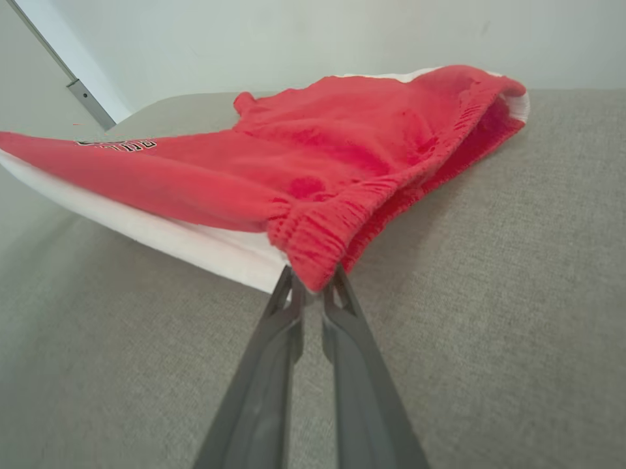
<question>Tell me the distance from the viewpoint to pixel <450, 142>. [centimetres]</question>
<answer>That's 18.7 centimetres.</answer>
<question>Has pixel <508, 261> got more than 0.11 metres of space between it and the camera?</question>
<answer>yes</answer>
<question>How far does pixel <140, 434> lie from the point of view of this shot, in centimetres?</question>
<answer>It's roughly 15.1 centimetres from the lens.</answer>
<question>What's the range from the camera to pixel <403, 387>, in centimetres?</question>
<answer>12.3 centimetres.</answer>
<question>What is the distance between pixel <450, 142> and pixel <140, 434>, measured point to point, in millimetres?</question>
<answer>About 229 millimetres, straight-line.</answer>
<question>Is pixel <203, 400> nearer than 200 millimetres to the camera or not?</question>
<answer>yes</answer>
